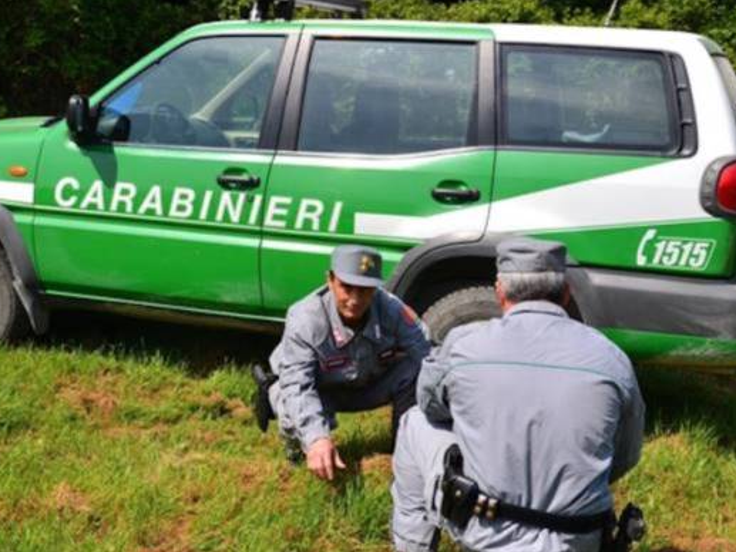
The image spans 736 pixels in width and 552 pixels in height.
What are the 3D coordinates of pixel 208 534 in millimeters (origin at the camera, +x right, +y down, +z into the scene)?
(-549, 890, 3488)

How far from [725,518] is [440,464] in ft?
4.84

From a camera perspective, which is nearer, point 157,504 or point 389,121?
point 157,504

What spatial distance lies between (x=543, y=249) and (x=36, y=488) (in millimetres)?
2039

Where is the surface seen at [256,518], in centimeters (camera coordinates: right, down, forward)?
(-39, 85, 356)

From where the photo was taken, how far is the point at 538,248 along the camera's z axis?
302 centimetres

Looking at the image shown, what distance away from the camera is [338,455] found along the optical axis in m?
3.78

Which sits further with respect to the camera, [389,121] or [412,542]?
[389,121]

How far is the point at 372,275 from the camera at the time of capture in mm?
3813

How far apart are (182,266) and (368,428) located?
1.15 metres

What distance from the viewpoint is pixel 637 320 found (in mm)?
4296

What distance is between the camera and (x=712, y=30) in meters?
15.1

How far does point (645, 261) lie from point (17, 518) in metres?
2.66

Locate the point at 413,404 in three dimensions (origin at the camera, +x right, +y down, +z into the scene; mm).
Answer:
(189, 536, 4237)

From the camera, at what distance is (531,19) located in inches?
588

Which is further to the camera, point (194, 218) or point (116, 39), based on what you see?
point (116, 39)

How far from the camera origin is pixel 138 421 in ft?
14.8

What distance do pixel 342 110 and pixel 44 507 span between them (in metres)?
2.19

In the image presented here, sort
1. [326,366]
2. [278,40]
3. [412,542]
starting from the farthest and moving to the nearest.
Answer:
1. [278,40]
2. [326,366]
3. [412,542]

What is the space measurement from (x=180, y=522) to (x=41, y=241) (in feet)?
6.31

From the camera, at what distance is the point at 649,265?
4286 mm

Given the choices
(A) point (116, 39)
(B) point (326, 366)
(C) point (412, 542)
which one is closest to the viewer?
(C) point (412, 542)

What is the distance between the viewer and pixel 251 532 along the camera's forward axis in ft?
11.4
